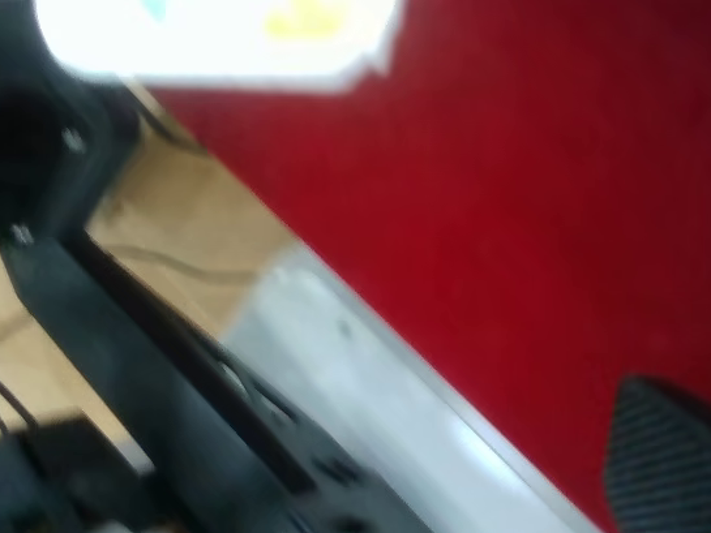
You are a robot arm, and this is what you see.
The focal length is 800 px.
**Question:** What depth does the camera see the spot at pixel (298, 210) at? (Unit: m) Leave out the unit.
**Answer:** 0.451

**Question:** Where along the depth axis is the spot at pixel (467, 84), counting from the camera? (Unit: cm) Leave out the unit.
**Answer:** 38.9

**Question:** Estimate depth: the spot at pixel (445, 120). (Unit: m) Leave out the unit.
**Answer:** 0.397

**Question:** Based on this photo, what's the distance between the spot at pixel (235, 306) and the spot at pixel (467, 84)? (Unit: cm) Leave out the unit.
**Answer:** 41.4

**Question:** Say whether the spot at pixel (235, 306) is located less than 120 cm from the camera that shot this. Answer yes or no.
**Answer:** Yes

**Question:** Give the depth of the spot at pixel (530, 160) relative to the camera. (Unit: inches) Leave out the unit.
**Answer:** 14.8

